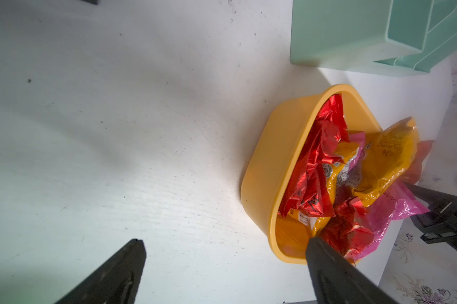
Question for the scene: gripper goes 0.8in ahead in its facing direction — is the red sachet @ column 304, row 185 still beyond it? yes
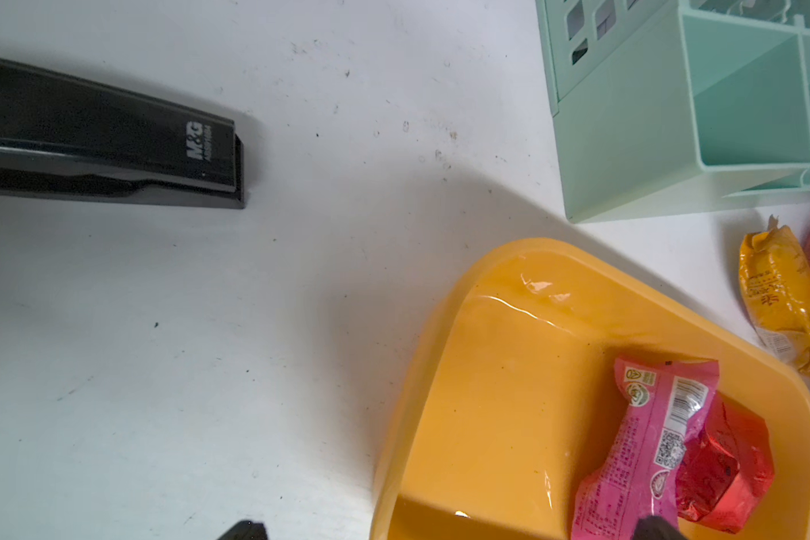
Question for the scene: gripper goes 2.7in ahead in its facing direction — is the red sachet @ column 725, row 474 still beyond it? yes
